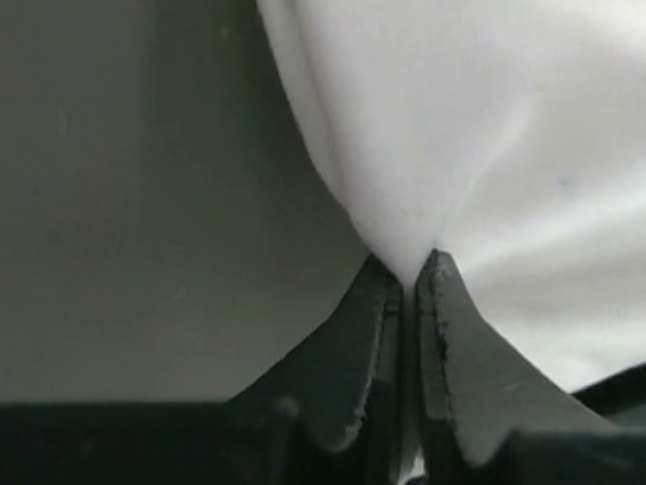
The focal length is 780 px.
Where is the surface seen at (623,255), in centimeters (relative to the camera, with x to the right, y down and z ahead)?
(6.7, 0.3, 16.9)

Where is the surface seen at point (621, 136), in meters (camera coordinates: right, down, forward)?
(0.067, -0.024, 0.167)

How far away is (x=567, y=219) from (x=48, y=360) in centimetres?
12.5

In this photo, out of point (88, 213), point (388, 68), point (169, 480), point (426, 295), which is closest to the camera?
point (169, 480)

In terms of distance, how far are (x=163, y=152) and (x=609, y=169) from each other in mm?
103

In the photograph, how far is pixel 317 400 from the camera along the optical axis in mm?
82

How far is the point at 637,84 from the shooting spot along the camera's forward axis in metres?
0.167

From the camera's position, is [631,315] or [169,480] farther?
[631,315]

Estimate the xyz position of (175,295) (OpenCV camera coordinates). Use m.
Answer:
(-0.036, 0.013, 0.198)

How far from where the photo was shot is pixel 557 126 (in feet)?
0.526

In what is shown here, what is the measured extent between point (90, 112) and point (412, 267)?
0.089 metres

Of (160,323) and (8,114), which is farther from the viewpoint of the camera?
(160,323)

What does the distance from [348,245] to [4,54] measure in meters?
0.094

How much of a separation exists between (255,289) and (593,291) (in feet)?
0.279

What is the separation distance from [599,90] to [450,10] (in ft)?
0.134

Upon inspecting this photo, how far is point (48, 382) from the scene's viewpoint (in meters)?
0.195

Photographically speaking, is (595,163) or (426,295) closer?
(426,295)

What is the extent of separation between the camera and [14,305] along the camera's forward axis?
187 millimetres

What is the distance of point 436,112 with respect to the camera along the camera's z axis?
0.149 meters

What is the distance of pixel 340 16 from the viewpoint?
5.51 inches

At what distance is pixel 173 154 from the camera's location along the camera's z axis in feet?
0.616

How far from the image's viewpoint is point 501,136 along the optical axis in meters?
0.156

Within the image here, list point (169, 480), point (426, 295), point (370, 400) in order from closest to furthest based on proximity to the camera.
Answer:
point (169, 480) < point (370, 400) < point (426, 295)
